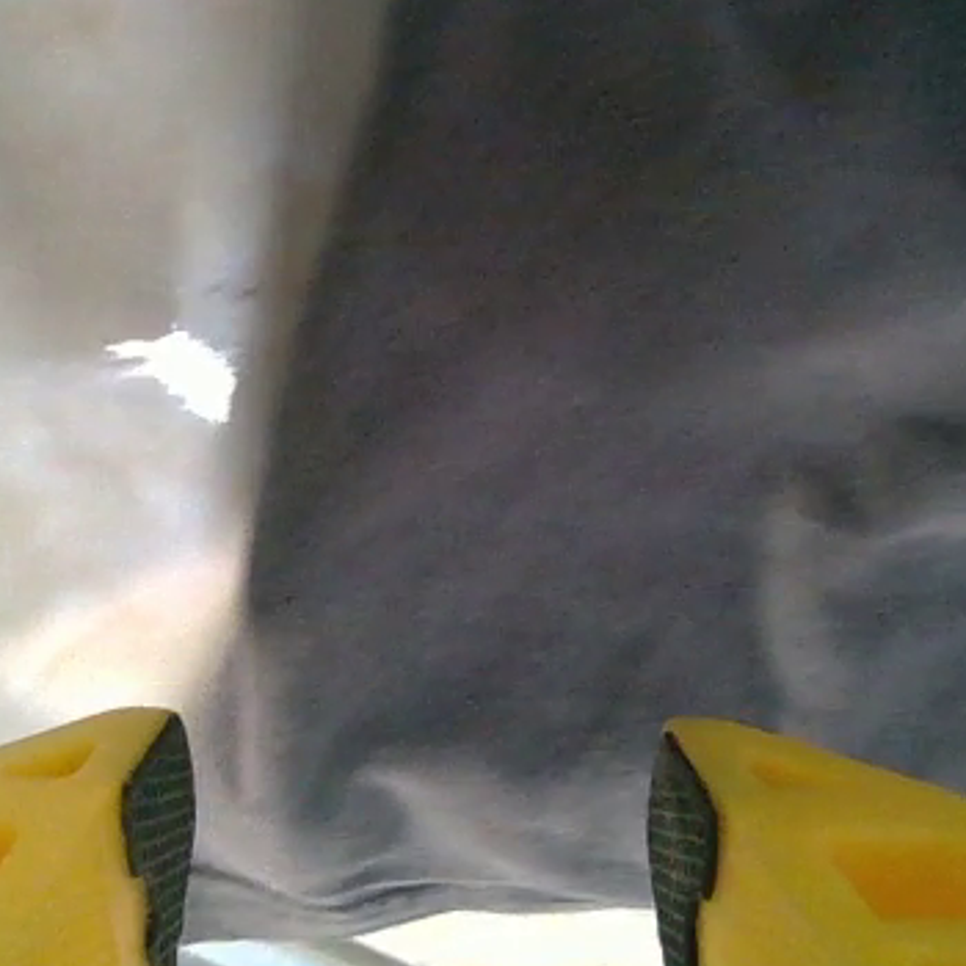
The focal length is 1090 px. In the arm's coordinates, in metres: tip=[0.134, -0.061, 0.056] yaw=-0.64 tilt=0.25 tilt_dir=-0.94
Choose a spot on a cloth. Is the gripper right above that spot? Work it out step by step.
Cloth: pixel (807, 349)
Going straight down, the gripper lands at: (328, 460)
Offset right in the image ~ 0.059 m
Offset up in the image ~ 0.011 m
Image right, in the arm's axes = (cos(yaw), sin(yaw)) = (cos(-0.64), sin(-0.64)) = (0.802, -0.597)
Image up, in the arm's axes = (-sin(yaw), cos(yaw)) = (0.597, 0.802)
Move = offset right * image right + offset up * image up = 0.059 * (0.802, -0.597) + 0.011 * (0.597, 0.802) = (0.054, -0.026) m
New position = tip + move = (0.134, -0.061) + (0.054, -0.026) = (0.188, -0.087) m
Distance to move = sqrt(0.054**2 + (-0.026)**2) = 0.060 m
Lined up (within 0.02 m)? 0.060 >= 0.02, so no
